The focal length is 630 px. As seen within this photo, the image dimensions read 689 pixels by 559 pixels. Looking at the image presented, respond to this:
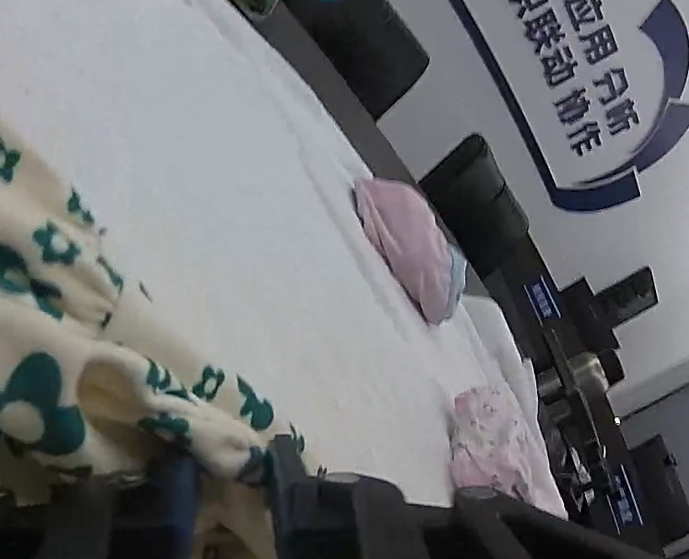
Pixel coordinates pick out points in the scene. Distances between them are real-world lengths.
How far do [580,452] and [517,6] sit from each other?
7.652ft

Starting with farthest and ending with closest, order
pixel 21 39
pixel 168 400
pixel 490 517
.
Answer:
pixel 21 39 → pixel 168 400 → pixel 490 517

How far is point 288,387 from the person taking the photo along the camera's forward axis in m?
0.323

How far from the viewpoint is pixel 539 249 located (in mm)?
3907

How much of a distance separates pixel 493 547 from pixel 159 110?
32.5 cm

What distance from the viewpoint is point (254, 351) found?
31.0cm

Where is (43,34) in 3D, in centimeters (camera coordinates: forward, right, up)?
(26.5, -14.2, 12.2)

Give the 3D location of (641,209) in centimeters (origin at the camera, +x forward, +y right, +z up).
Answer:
(379.0, 196.5, 46.2)

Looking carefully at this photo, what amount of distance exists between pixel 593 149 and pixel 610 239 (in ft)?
2.515

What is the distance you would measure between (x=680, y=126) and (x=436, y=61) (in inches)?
65.76

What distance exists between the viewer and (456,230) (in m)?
2.077

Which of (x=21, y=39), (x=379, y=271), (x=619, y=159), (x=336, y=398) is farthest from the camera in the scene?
(x=619, y=159)

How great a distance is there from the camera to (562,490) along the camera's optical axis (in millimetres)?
1175

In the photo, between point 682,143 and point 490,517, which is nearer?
point 490,517

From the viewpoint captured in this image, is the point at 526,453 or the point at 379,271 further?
the point at 379,271

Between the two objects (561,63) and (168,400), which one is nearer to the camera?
(168,400)

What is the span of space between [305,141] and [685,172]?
381.1 centimetres

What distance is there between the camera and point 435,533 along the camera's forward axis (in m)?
0.093

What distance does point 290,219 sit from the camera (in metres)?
0.459

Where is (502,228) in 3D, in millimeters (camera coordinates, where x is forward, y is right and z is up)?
(2160, 559, 180)

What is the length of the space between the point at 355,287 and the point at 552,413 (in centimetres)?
82.5

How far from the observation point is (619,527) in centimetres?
244.0

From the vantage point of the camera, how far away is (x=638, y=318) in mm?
4590
